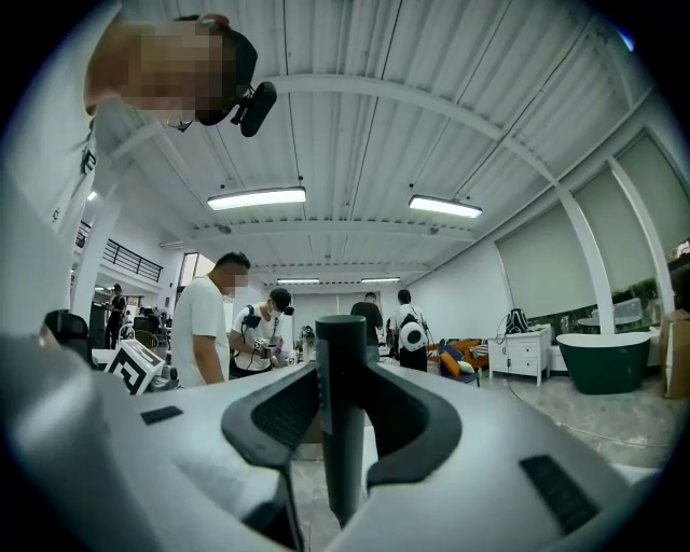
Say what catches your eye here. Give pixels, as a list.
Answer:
- handle [343,410]

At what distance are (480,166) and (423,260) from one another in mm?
3254

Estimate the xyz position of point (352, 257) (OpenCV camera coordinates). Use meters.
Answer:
(0.145, -0.589, 3.900)

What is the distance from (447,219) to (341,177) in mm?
2020

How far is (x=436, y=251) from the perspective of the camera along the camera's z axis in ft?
12.505

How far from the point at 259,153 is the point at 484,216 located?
3569 mm

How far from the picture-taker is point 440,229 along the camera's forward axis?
8.804 ft

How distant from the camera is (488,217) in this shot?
92.03 inches

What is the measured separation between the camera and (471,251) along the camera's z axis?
3.151 meters

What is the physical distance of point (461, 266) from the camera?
135.97 inches

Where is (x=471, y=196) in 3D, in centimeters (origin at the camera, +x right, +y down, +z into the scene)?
(188.4, -127.3, 192.1)

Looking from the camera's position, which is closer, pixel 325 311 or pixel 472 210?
pixel 472 210

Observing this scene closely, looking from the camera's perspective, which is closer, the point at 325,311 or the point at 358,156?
the point at 358,156

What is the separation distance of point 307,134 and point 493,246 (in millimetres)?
3653

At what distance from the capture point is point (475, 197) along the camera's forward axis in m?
1.928

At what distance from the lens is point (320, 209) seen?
2239 millimetres

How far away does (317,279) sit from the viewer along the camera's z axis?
4401mm

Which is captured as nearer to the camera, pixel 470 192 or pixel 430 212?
pixel 470 192
